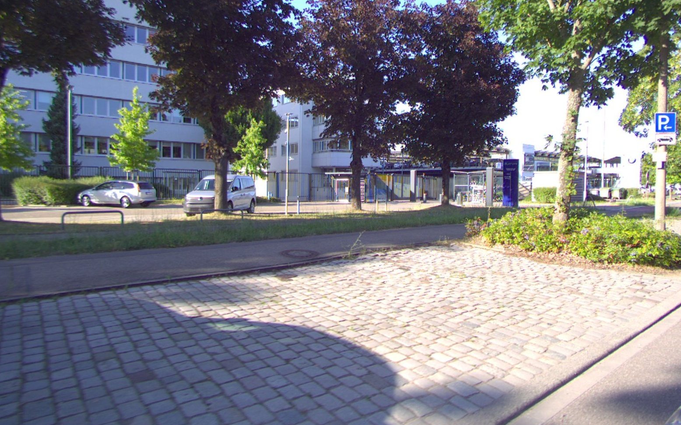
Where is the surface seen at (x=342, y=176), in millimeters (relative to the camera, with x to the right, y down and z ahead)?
(165, -3080, 38172)

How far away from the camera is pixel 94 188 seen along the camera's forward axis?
24.7 metres

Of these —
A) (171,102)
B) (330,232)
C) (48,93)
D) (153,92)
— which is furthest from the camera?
(48,93)

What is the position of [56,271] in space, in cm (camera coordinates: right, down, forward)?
(-413, 82, 641)

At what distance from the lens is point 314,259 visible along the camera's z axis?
8.05 metres

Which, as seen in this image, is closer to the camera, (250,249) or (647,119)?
(250,249)

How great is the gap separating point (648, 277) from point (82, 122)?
148 feet

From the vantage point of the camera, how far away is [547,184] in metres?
39.8

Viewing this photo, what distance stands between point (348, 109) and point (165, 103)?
907 centimetres

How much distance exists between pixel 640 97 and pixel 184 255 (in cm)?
2884

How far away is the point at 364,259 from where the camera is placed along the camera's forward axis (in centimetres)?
833

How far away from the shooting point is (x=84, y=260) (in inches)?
284

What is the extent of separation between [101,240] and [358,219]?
7.98 m

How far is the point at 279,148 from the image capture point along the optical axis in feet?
208

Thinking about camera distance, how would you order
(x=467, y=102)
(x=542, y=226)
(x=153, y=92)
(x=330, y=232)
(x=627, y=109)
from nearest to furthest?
(x=542, y=226)
(x=330, y=232)
(x=153, y=92)
(x=467, y=102)
(x=627, y=109)

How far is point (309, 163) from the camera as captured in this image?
195 ft

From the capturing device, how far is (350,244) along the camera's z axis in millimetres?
8661

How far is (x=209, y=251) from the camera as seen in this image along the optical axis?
840cm

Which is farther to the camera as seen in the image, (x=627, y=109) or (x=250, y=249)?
(x=627, y=109)

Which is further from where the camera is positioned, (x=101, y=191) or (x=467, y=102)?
(x=101, y=191)

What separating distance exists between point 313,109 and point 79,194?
14.9 meters

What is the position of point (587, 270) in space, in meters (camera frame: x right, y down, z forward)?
(4.35, 0.98, 7.64)

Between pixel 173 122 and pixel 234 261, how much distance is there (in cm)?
4223
